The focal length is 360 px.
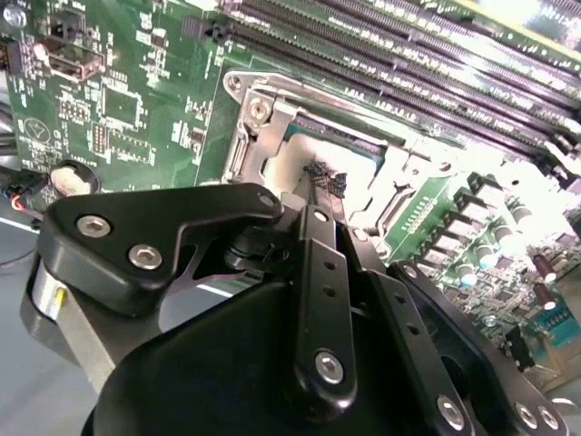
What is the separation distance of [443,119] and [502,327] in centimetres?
14.3

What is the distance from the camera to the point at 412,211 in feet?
0.557

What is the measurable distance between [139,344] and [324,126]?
0.350 ft

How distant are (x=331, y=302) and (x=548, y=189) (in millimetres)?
131

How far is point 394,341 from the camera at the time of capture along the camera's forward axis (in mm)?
78

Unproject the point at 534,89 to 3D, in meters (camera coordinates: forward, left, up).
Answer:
(0.128, -0.088, 0.046)

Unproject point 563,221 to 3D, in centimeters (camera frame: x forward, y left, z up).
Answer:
(16.3, -12.5, -0.2)

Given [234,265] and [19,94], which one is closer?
[234,265]

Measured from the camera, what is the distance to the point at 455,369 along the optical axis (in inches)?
3.75

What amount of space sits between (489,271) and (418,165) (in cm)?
8.0

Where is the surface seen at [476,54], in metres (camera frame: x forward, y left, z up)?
(0.124, -0.065, 0.056)

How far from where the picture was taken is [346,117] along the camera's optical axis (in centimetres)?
14.4

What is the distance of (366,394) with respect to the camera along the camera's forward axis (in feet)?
0.228

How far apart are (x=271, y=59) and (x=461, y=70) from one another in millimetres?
69

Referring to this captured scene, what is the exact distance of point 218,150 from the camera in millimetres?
163

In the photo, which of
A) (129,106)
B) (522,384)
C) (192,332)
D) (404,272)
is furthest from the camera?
(129,106)

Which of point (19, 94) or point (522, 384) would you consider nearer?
point (522, 384)

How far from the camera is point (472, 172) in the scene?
0.504 feet

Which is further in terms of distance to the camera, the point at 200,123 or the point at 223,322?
the point at 200,123

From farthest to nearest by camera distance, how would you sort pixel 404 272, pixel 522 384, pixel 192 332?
1. pixel 404 272
2. pixel 522 384
3. pixel 192 332

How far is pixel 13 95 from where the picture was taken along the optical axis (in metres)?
0.160

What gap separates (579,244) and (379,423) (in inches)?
6.40

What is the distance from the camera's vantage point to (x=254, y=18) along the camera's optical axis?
0.125 metres
